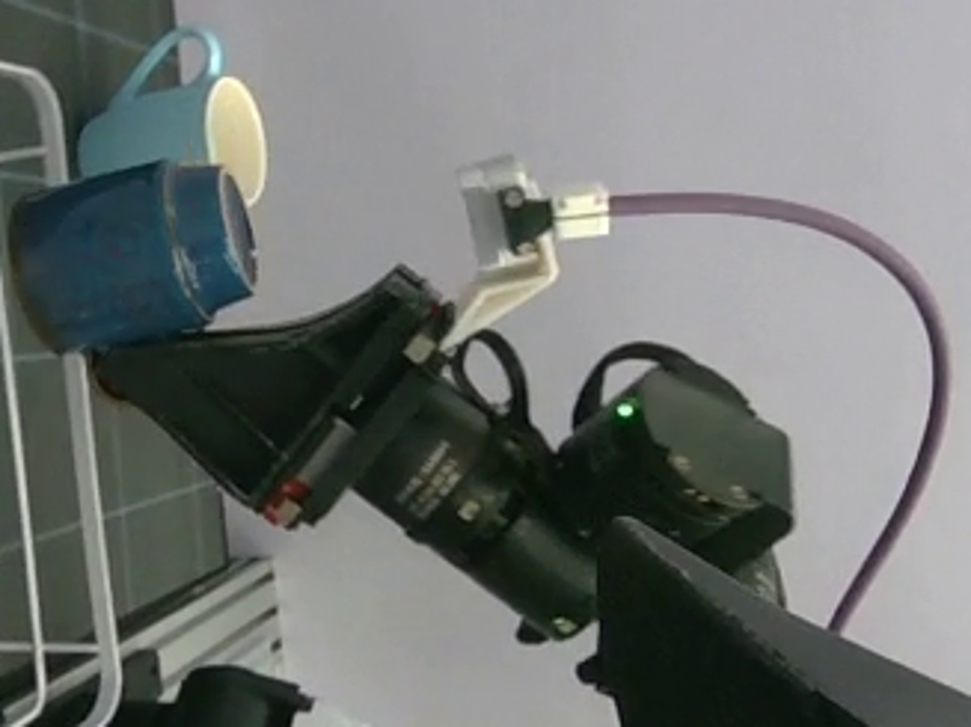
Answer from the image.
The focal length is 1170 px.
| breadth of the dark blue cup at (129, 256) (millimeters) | 62 |
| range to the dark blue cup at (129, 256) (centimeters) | 41.2 |
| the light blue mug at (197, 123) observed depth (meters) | 0.711 |
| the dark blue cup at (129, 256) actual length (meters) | 0.088 |
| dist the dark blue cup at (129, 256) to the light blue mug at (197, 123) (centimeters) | 32.0 |
